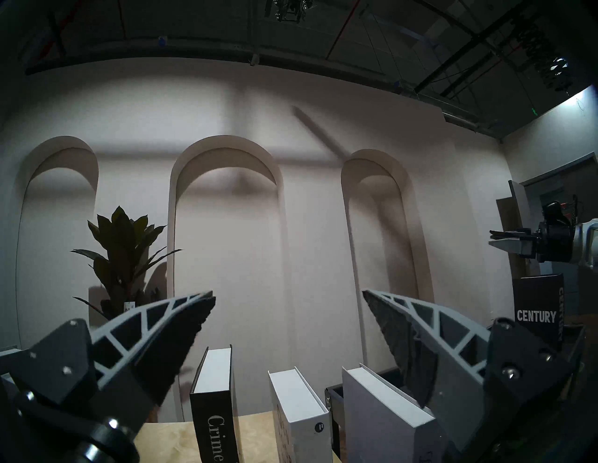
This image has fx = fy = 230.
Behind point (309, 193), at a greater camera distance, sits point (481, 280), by 0.3 m.
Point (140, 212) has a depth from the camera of 1.4 m.
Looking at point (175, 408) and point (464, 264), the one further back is point (464, 264).
